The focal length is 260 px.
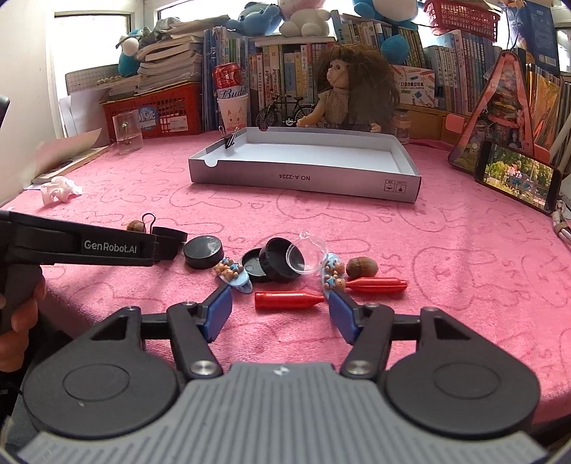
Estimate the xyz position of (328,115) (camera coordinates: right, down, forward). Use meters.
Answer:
(0.103, -0.247, 0.549)

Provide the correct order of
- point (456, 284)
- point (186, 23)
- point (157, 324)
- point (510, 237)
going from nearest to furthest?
point (157, 324) → point (456, 284) → point (510, 237) → point (186, 23)

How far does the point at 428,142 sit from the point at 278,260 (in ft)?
1.802

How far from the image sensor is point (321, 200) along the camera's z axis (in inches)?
11.99

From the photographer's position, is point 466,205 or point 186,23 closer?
point 466,205

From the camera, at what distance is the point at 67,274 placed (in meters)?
0.195

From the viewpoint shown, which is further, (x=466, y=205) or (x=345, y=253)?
(x=466, y=205)

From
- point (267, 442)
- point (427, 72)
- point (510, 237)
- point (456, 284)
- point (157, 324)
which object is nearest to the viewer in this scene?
point (267, 442)

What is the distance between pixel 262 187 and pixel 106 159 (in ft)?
1.580

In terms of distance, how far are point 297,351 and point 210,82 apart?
2.286 ft

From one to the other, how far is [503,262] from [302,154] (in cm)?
35.7

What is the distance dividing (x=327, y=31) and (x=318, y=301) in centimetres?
69.5

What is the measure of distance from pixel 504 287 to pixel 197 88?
0.760 metres

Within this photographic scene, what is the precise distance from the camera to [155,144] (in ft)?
2.046

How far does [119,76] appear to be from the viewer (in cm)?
64.0

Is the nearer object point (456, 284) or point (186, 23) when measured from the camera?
point (456, 284)

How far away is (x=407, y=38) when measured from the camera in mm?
499

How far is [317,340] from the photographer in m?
0.151

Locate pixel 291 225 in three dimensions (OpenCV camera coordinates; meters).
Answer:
(0.009, -0.002, 0.261)

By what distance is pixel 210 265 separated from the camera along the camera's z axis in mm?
208

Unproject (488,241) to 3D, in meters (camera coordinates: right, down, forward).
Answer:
(0.223, 0.015, 0.225)

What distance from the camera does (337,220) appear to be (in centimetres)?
26.7

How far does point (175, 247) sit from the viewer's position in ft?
0.724
